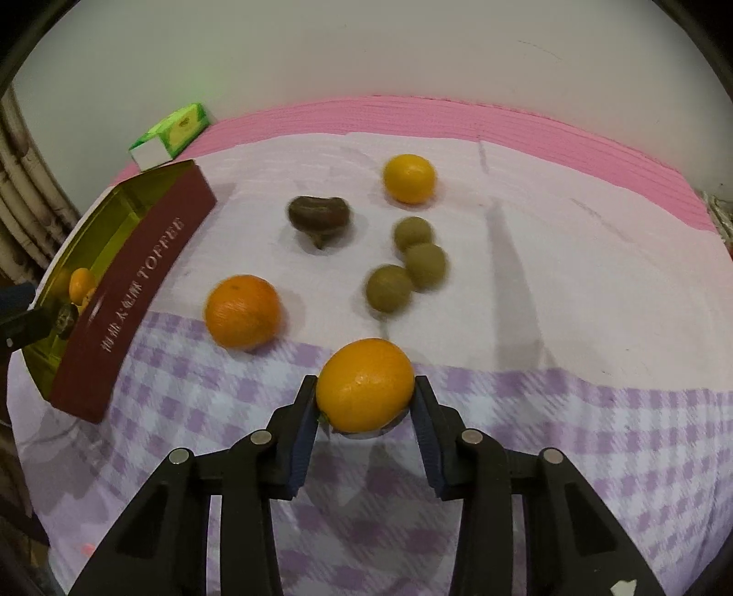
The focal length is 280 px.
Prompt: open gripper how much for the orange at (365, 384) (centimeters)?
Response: about 4 centimeters

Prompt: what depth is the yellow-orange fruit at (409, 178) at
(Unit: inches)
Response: about 7 inches

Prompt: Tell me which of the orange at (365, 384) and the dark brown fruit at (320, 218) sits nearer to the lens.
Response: the orange

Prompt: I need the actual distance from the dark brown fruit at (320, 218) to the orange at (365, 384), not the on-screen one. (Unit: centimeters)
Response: about 10 centimeters

